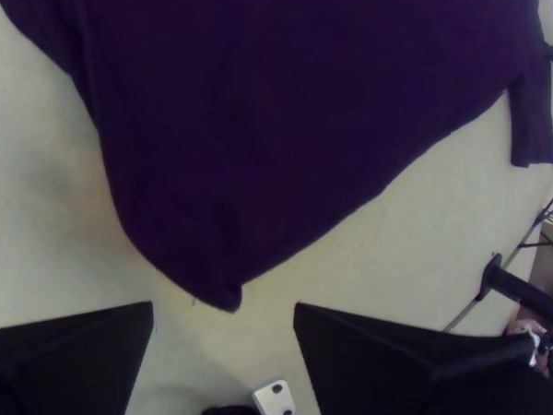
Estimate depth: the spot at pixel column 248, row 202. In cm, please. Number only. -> 15.3
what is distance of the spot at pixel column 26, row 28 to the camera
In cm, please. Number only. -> 8.8
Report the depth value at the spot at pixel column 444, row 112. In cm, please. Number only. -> 21.0
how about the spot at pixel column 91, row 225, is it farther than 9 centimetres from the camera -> yep
